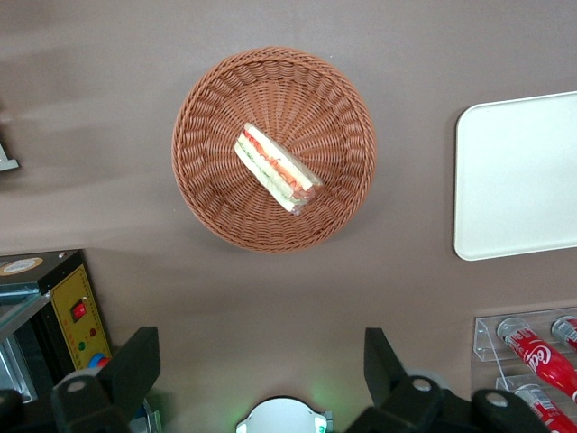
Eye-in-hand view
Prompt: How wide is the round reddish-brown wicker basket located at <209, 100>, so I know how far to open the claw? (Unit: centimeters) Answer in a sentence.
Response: The width of the round reddish-brown wicker basket located at <209, 100> is 29.1 cm.

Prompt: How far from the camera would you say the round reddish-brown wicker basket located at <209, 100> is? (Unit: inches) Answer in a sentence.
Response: The camera sees the round reddish-brown wicker basket located at <209, 100> at a depth of 19.5 in.

